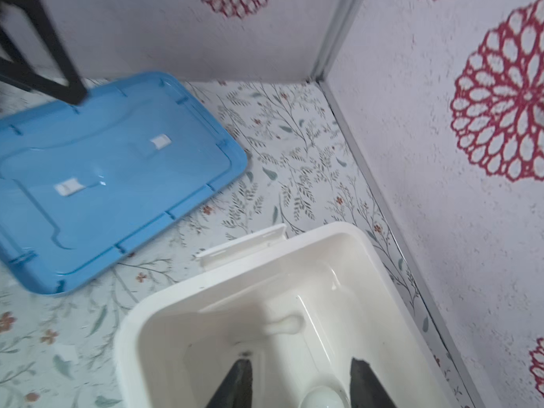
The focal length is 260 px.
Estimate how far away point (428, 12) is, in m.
0.437
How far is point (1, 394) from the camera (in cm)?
26.5
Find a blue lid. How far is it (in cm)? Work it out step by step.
Pixel: (64, 181)
Endpoints: (46, 104), (142, 243)
Span in pixels = √((142 − 46)² + (243 − 104)²) = 169 px
Real span ≈ 24.6 cm
Distance = focal length × real span ÷ span in pixels = 260 × 24.6 ÷ 169 = 37.8 cm
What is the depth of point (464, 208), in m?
0.448
